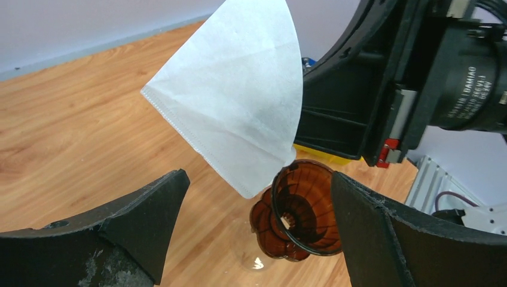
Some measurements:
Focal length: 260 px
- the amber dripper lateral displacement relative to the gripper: right by 0.05 m
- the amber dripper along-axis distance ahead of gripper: 0.06 m
